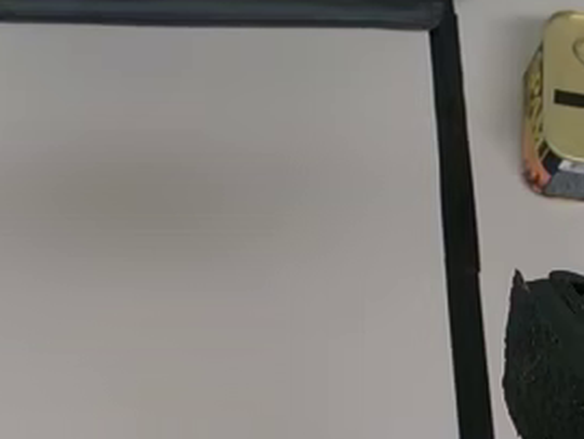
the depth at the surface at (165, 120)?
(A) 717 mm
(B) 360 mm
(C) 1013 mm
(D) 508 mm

(D) 508 mm

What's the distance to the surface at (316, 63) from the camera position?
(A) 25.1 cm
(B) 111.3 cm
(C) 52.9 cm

(C) 52.9 cm

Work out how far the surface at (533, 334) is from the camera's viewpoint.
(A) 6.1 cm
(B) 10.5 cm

(B) 10.5 cm

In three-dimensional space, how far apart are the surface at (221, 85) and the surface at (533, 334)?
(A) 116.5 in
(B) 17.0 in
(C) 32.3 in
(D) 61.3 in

(B) 17.0 in

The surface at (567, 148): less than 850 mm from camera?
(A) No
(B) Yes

(B) Yes

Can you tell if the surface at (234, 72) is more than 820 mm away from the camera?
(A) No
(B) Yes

(A) No

